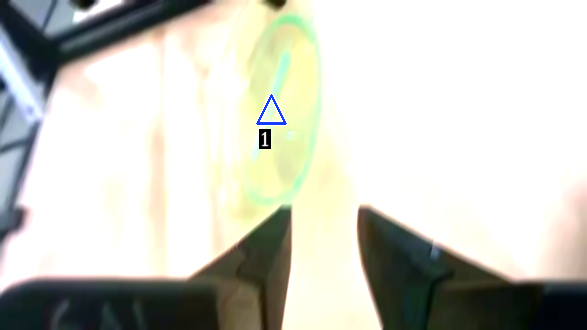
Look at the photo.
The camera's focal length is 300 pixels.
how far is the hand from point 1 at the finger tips 20.1 cm.
